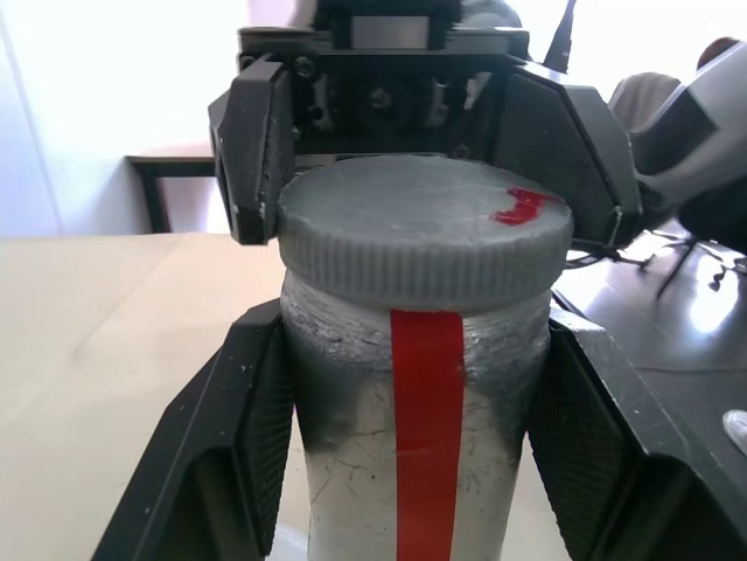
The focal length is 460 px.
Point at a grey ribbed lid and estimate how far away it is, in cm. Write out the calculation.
Position in the image: (405, 233)
Opposite edges: (279, 229), (571, 235)
Apparent span = √((571 − 279)² + (235 − 229)²) = 292 px
Real span ≈ 4.3 cm
Depth = focal length × real span ÷ apparent span = 460 × 4.3 ÷ 292 = 6.8 cm
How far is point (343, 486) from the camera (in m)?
0.082
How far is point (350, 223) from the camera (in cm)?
6.5
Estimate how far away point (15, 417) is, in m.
0.328
